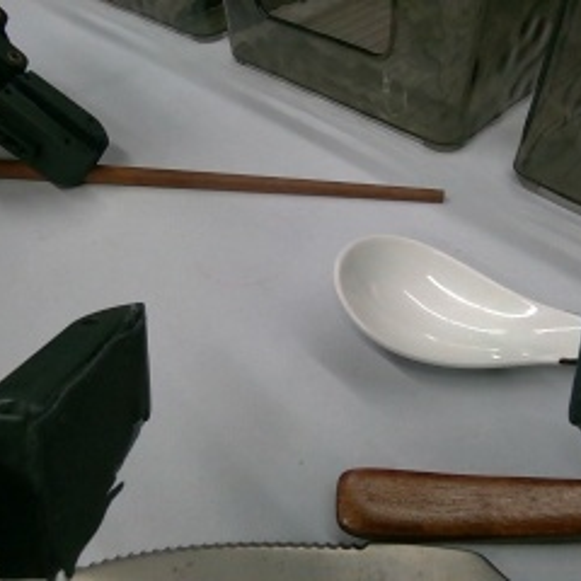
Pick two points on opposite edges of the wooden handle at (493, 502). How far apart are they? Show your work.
Physical size ≈ 1.3 cm
Edge pixels: (492, 538), (495, 477)
Size in pixels = √((495 - 492)² + (538 - 477)²) = 61 px
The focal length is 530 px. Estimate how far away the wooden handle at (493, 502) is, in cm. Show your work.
Distance from the camera = focal length · physical size / size in pixels = 530 · 1.3 / 61 = 11.3 cm
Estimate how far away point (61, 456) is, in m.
0.061
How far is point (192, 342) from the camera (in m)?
0.167
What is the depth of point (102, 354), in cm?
7.0
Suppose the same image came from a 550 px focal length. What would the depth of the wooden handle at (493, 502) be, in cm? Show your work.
Distance from the camera = focal length · physical size / size in pixels = 550 · 1.3 / 61 = 11.7 cm
